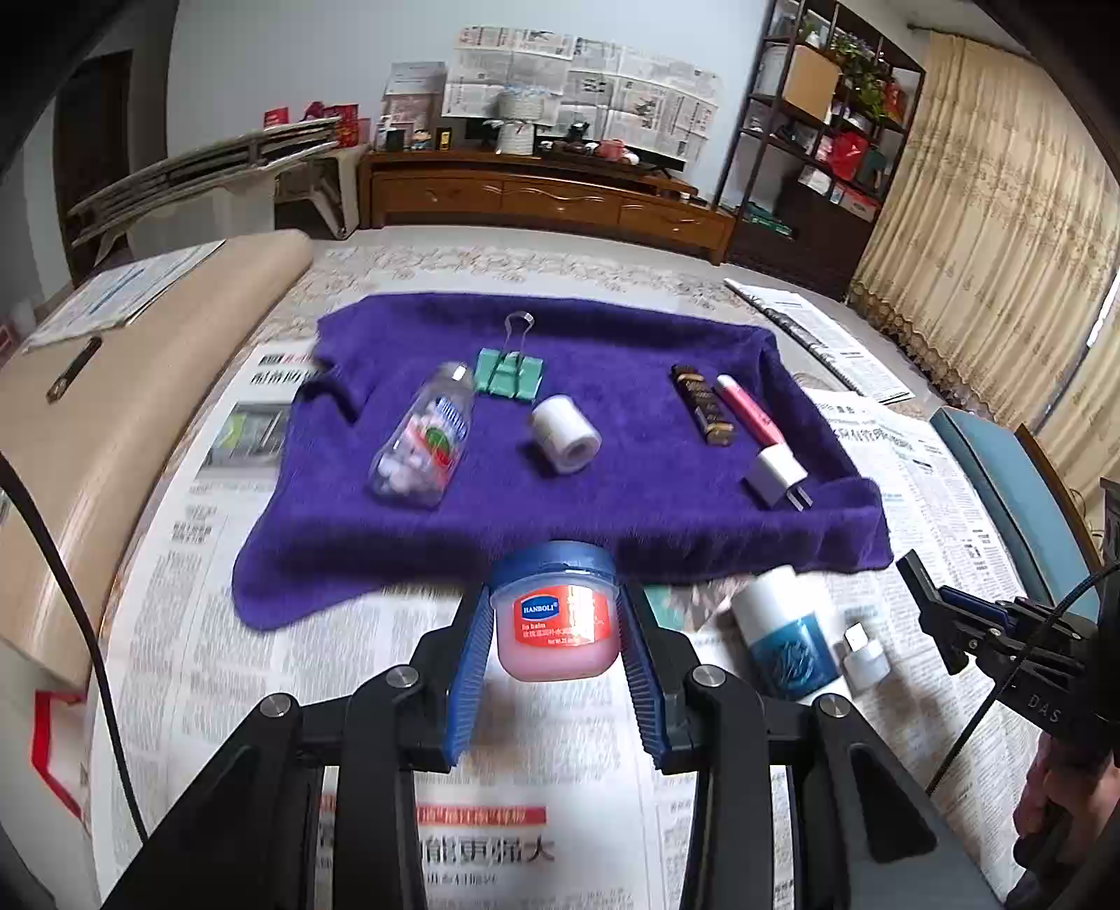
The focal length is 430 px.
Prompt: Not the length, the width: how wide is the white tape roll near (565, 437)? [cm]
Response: 2.8 centimetres

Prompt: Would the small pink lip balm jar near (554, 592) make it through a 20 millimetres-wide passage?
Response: No

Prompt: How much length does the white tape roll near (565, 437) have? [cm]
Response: 4.0 centimetres

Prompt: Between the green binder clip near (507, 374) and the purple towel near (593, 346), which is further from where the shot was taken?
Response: The purple towel

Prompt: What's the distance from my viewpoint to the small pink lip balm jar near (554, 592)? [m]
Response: 0.110 metres

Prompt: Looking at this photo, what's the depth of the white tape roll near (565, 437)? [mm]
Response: 220 millimetres

